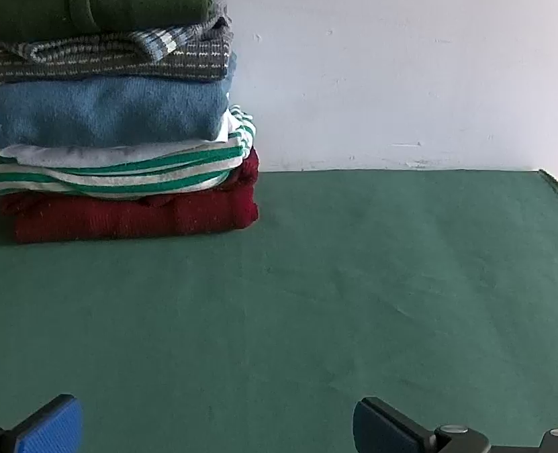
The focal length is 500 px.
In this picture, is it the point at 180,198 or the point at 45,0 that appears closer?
the point at 45,0

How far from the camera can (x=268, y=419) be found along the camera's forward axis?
325mm

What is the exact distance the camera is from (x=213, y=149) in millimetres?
467

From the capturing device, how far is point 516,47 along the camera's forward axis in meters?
0.571

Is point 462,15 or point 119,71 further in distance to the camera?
point 462,15

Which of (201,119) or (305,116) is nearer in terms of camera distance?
(201,119)

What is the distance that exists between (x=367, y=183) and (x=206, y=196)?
21.9 centimetres

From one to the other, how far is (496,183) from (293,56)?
1.028 feet

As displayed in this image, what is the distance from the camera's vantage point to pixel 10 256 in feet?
1.557

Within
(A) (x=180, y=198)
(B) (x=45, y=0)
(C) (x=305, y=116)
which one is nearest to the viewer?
(B) (x=45, y=0)

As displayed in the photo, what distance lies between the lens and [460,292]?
0.444 m

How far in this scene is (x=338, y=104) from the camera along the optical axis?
1.972ft

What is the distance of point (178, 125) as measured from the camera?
42.0 centimetres

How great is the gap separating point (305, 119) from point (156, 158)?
0.219 meters

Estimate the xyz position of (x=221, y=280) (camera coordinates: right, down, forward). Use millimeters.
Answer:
(-52, 49, 450)

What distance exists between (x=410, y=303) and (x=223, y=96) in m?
0.245

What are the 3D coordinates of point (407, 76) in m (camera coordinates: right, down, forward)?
(0.161, -0.187, 0.588)

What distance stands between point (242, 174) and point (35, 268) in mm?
230

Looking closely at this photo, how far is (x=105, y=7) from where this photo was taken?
358mm

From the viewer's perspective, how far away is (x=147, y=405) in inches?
12.97

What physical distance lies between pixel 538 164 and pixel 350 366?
0.487 m

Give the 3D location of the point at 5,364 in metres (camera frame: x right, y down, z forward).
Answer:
(-0.222, 0.110, 0.351)

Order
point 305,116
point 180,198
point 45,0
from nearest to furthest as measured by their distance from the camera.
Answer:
point 45,0 → point 180,198 → point 305,116
